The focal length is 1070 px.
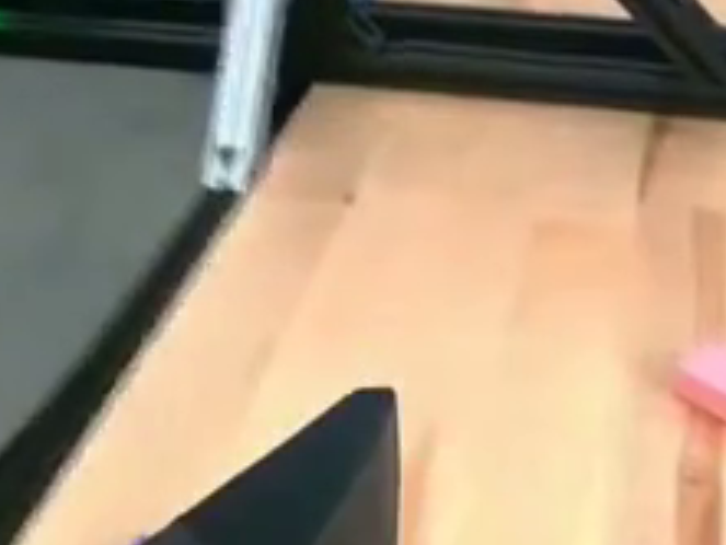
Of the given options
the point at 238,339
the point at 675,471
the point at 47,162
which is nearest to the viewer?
the point at 675,471

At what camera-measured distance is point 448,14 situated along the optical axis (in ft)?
2.025

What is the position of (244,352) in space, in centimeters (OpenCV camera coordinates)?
(-4.4, 3.1, 43.4)

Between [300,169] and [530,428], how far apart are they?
20.6cm

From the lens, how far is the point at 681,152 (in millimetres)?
524

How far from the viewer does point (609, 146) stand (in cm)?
53.4

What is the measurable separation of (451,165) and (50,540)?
0.847 ft

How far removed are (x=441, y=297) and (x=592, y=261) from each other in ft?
0.230

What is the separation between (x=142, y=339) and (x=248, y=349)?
4.4cm

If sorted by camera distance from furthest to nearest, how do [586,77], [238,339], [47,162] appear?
[47,162]
[586,77]
[238,339]

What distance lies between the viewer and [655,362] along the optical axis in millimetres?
408

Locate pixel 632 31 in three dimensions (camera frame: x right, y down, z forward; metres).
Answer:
(0.153, -0.137, 0.587)

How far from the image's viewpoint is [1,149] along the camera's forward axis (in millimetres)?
2238

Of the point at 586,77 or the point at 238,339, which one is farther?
the point at 586,77

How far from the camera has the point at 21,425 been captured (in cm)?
41.3

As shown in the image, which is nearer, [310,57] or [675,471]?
[675,471]

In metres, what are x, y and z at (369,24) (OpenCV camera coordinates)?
(0.006, -0.139, 0.603)

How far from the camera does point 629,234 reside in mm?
473

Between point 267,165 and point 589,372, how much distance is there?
0.694 feet

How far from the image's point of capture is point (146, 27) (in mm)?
636

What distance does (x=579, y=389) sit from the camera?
0.401m

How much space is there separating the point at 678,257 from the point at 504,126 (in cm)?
13.7
